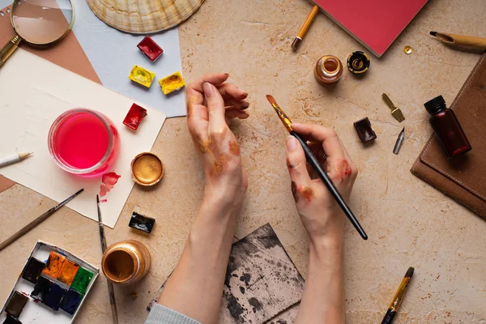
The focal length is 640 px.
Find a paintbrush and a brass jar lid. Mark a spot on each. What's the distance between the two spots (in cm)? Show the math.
Paintbrush: pixel (318, 168), depth ≈ 67.5 cm
Brass jar lid: pixel (147, 169), depth ≈ 74.0 cm
Offset across the image ≈ 19.0 cm
Depth offset = 74.0 - 67.5 = 6.5 cm
Straight-line distance = √(offset across the image² + depth offset²) = √(19.0² + 6.5²) = 20.1 cm
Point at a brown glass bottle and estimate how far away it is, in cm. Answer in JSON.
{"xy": [447, 127], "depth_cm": 72.0}
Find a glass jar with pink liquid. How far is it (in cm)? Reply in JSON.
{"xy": [83, 142], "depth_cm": 72.9}
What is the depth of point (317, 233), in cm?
70.5
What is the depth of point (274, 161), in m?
0.74
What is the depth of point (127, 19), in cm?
73.8
